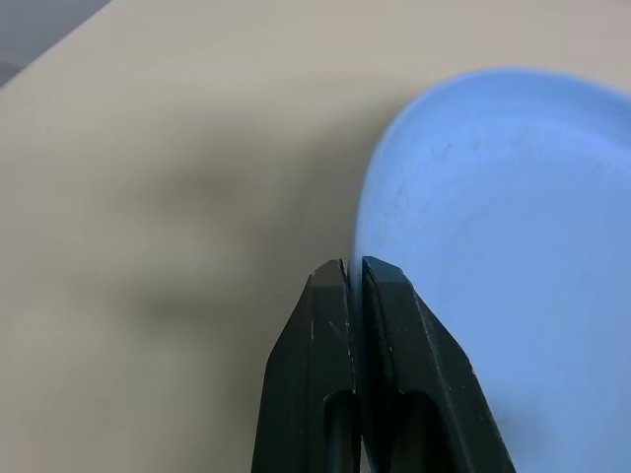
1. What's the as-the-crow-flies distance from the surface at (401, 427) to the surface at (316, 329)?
0.8 in
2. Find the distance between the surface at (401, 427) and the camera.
2.4 in
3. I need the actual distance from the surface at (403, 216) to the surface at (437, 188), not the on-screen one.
0.7 in
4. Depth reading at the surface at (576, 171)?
6.1 in
